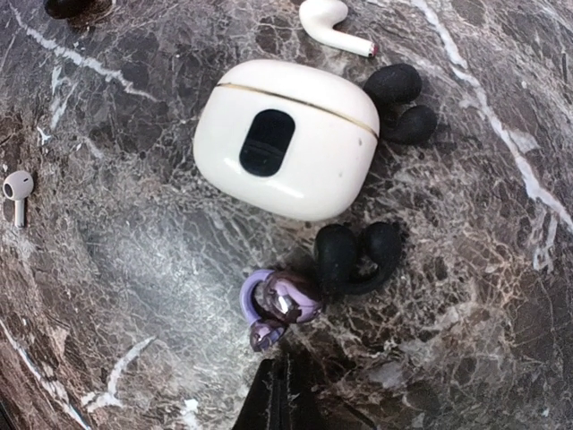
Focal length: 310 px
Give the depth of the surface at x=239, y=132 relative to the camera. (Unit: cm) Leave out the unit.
8.1
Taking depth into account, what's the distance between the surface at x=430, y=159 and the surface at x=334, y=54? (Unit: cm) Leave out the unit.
5.1
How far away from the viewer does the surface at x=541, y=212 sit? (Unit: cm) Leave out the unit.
8.2
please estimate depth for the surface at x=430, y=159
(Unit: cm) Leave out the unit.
9.2
